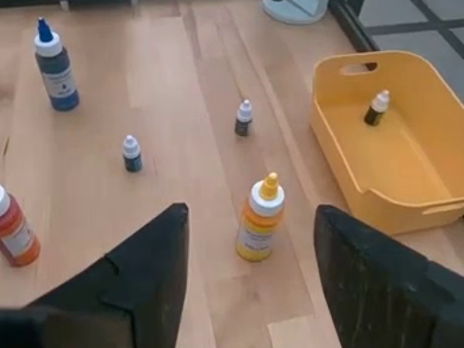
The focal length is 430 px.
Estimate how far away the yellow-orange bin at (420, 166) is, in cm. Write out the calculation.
Physical span ≈ 15.5 cm
Edge pixels: (334, 173), (457, 99)
Span in pixels = sqrt((457 - 334)^2 + (173 - 99)^2) = 144 px
Depth = focal length * physical span / span in pixels = 430 * 15.5 / 144 = 46.3 cm
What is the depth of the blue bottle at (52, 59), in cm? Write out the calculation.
Physical span ≈ 11.2 cm
Edge pixels: (41, 18), (67, 110)
Span in pixels = sqrt((67 - 41)^2 + (110 - 18)^2) = 96 px
Depth = focal length * physical span / span in pixels = 430 * 11.2 / 96 = 50.2 cm
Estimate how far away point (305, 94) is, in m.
0.560
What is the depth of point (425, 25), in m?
2.162
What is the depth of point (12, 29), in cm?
61.7
